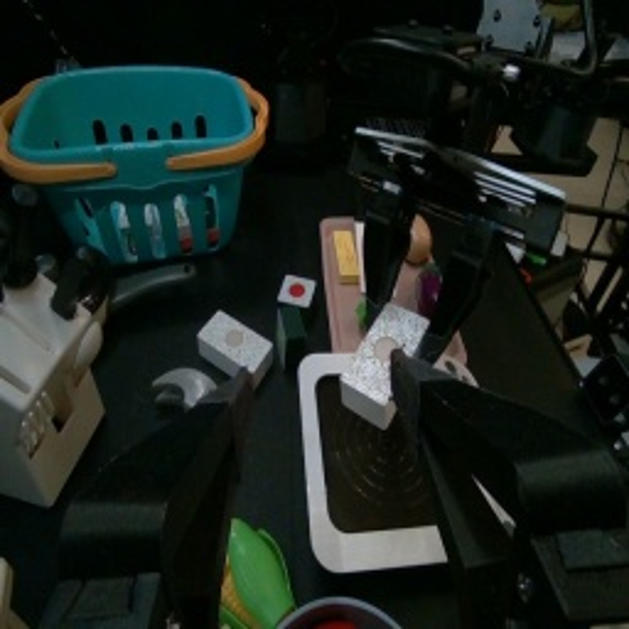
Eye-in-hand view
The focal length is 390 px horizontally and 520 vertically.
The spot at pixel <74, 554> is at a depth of seven centimetres.
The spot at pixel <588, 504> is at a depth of seven centimetres.
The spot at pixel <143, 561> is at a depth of seven centimetres.
